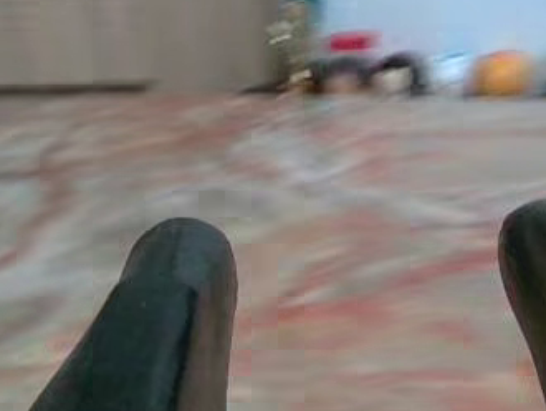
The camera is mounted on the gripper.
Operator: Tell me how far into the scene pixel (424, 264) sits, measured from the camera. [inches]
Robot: About 16.0 inches
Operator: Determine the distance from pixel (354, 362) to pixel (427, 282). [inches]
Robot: About 3.6 inches
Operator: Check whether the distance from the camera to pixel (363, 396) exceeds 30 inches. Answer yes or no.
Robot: No
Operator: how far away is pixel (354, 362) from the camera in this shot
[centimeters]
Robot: About 31.5 centimeters
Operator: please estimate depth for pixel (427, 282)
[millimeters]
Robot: About 384 millimeters
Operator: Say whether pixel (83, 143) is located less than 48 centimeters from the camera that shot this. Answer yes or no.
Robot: No
